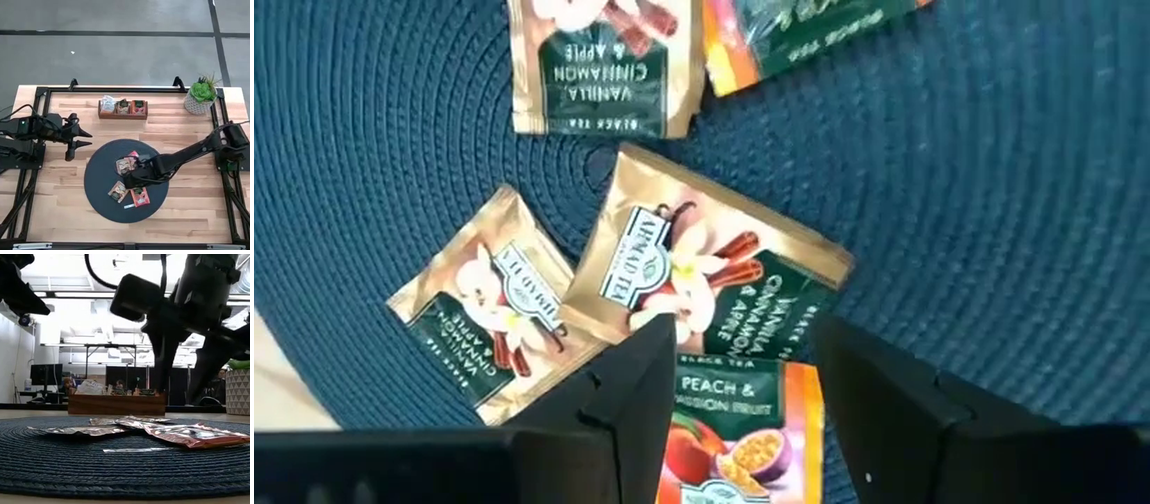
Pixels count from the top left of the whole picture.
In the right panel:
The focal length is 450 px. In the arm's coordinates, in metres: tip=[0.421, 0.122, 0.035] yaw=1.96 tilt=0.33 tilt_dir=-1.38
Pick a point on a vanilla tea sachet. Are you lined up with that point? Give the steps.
Vanilla tea sachet: pixel (702, 282)
Spot straight below the gripper: (778, 285)
Offset right in the picture ≈ -0.024 m
Offset up in the picture ≈ 0.000 m
Picture right, in the arm's axes = (cos(yaw), sin(yaw)) = (cos(1.96), sin(1.96)) = (-0.379, 0.925)
Picture up, in the arm's axes = (-sin(yaw), cos(yaw)) = (-0.925, -0.379)
Move = offset right * picture right + offset up * picture up = -0.024 * (-0.379, 0.925) + 0.000 * (-0.925, -0.379) = (0.009, -0.022) m
Goal = tip + move = (0.421, 0.122) + (0.009, -0.022) = (0.430, 0.100) m
Distance to move = sqrt(0.009^2 + (-0.022)^2) = 0.024 m
Lined up (within 0.02 m)? 0.024 >= 0.02, so no
